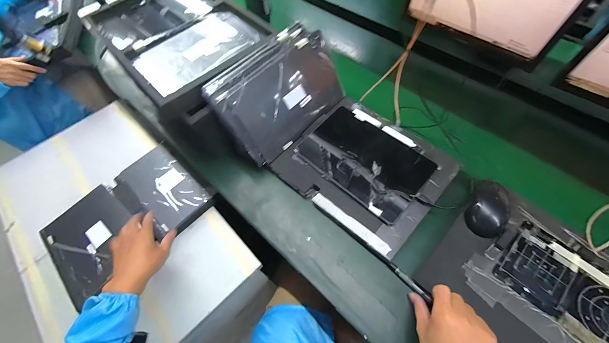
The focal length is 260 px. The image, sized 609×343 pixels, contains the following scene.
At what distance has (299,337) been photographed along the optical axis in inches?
22.89

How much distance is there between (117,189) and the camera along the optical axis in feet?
2.276

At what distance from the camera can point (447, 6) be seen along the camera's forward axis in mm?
647

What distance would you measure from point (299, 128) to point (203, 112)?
0.664ft

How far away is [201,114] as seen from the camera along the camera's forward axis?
50.2cm

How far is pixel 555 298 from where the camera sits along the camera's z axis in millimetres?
413

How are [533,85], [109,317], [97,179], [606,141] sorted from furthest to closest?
1. [97,179]
2. [533,85]
3. [606,141]
4. [109,317]

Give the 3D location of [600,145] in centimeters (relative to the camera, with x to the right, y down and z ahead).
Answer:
(59.3, -5.3, 52.4)

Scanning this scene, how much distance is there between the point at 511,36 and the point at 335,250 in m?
0.644

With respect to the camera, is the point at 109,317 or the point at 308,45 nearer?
the point at 109,317

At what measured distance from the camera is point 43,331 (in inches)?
24.66

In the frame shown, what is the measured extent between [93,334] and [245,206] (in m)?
0.300

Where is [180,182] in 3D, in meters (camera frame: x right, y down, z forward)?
(-0.329, 0.029, 0.695)

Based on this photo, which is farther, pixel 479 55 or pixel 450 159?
pixel 479 55

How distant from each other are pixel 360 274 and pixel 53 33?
1.185 metres

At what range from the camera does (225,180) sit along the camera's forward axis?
1.888 feet

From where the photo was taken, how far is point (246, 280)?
0.602 meters

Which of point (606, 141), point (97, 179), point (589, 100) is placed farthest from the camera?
point (97, 179)

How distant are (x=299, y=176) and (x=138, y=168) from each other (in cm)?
47.1

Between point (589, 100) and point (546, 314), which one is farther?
point (589, 100)

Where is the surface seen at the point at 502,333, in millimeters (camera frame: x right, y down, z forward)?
(304, 247, 400)

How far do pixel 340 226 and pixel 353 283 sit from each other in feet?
0.341

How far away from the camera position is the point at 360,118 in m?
0.595
